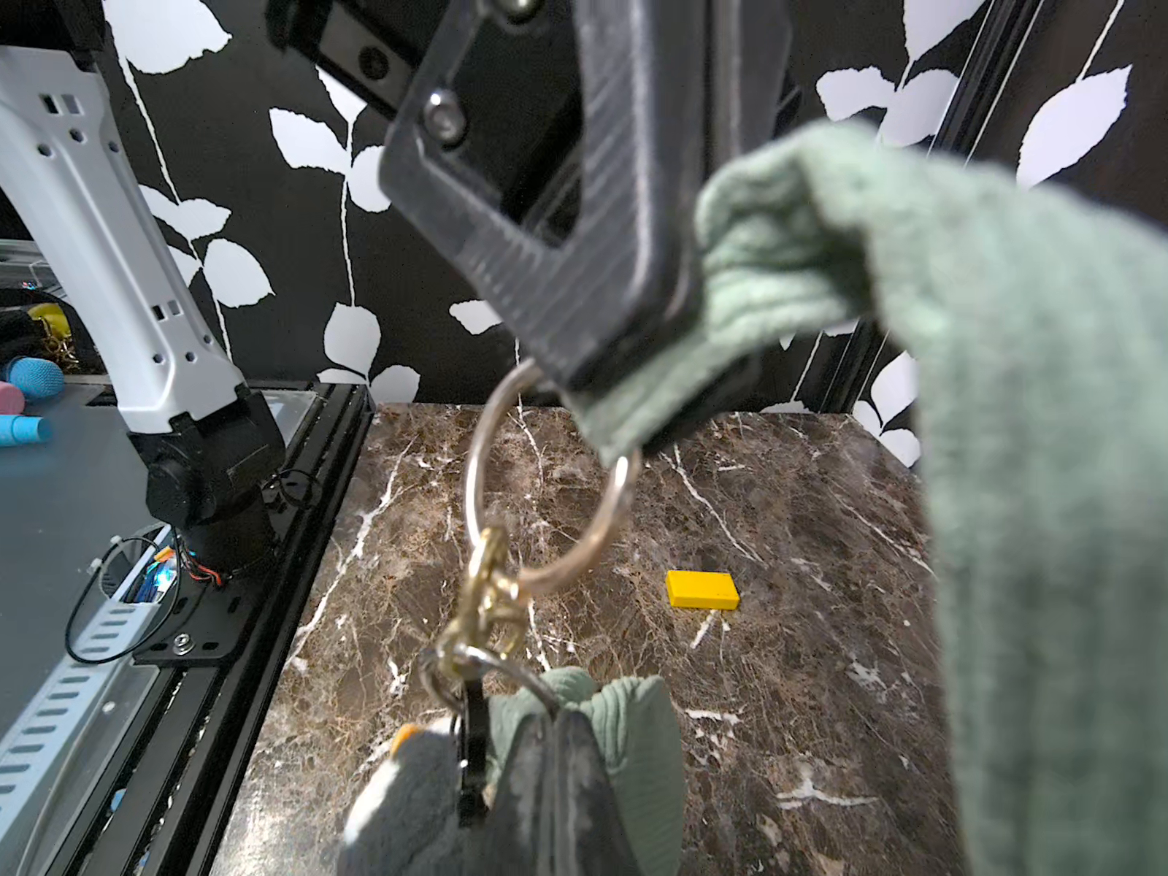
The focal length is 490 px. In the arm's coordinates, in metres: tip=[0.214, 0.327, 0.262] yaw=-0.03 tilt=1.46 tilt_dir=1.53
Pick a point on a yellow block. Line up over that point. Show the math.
Yellow block: pixel (693, 588)
Where the gripper would land: below the picture
Error right in the picture ≈ 0.151 m
Error up in the picture ≈ 0.255 m
Picture right, in the arm's axes = (cos(yaw), sin(yaw)) = (cos(-0.03), sin(-0.03)) = (1.000, -0.030)
Picture up, in the arm's axes = (-sin(yaw), cos(yaw)) = (0.030, 1.000)
Move = error right · picture right + error up · picture up = 0.151 · (1.000, -0.030) + 0.255 · (0.030, 1.000) = (0.159, 0.250) m
New position = tip + move = (0.214, 0.327) + (0.159, 0.250) = (0.373, 0.577) m
Distance to move = √(0.159² + 0.250²) = 0.296 m
Lined up before moving (within 0.02 m)? 0.296 ≥ 0.02, so no
